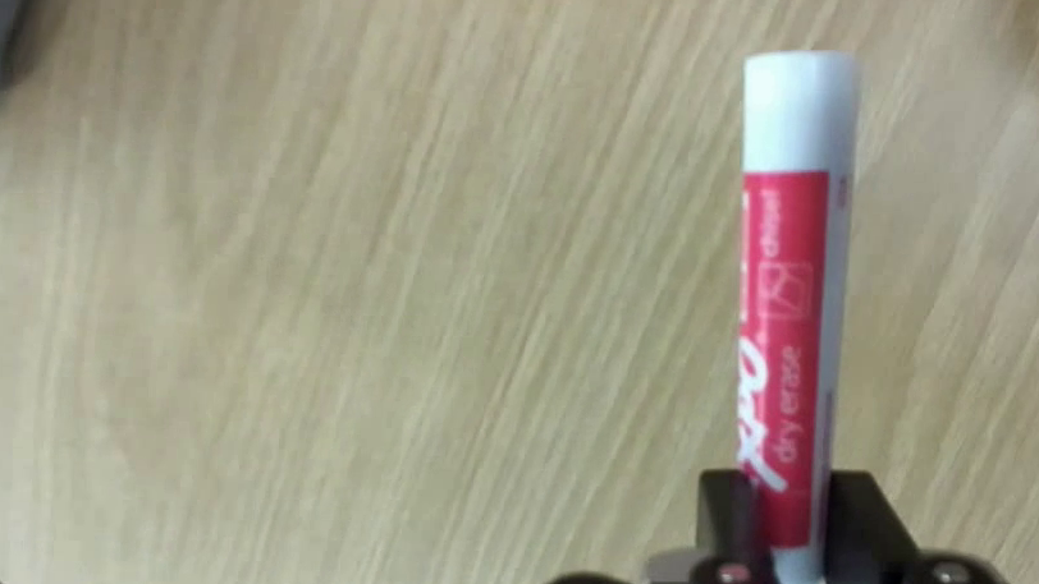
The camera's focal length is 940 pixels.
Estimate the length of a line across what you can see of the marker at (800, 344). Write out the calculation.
True size ≈ 1.6 cm
Edge pixels: (738, 343), (839, 345)
Apparent size = √((839 − 738)² + (345 − 343)²) = 101 px
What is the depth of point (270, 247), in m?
0.285
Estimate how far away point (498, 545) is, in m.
0.297
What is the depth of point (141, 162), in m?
0.285
